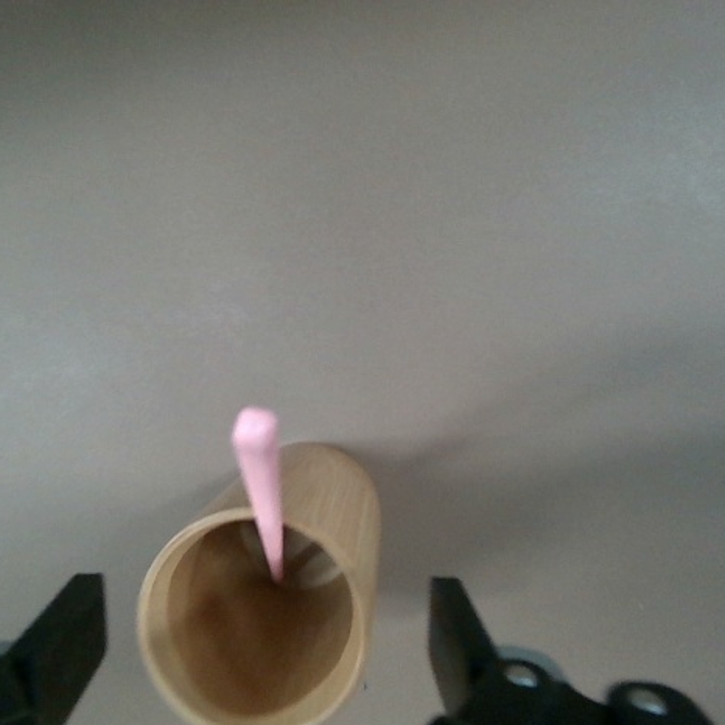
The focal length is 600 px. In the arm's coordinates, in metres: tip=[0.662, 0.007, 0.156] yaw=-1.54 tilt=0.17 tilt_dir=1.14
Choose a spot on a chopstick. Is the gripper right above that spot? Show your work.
Chopstick: at (257, 476)
Where the gripper would land: (334, 475)
Gap right in the picture: about 0.004 m
Gap up in the picture: about 0.040 m
Picture right, in the arm's axes = (cos(yaw), sin(yaw)) = (cos(-1.54), sin(-1.54)) = (0.031, -1.000)
Picture up, in the arm's axes = (-sin(yaw), cos(yaw)) = (1.000, 0.031)
Move = gap right * picture right + gap up * picture up = 0.004 * (0.031, -1.000) + 0.040 * (1.000, 0.031) = (0.040, -0.003) m
Target = tip + move = (0.662, 0.007) + (0.040, -0.003) = (0.702, 0.004) m
Length of the move = sqrt(0.040^2 + (-0.003)^2) = 0.040 m
Lined up (within 0.02 m)? 0.040 >= 0.02, so no
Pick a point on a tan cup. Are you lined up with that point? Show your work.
Tan cup: at (260, 669)
Where the gripper would land: (334, 475)
Gap right in the picture: about -0.022 m
Gap up in the picture: about -0.061 m
Picture right, in the arm's axes = (cos(yaw), sin(yaw)) = (cos(-1.54), sin(-1.54)) = (0.031, -1.000)
Picture up, in the arm's axes = (-sin(yaw), cos(yaw)) = (1.000, 0.031)
Move = gap right * picture right + gap up * picture up = -0.022 * (0.031, -1.000) + (-0.061) * (1.000, 0.031) = (-0.062, 0.020) m
Target = tip + move = (0.662, 0.007) + (-0.062, 0.020) = (0.600, 0.027) m
Length of the move = sqrt((-0.062)^2 + 0.020^2) = 0.065 m
Lined up (within 0.02 m)? 0.065 >= 0.02, so no
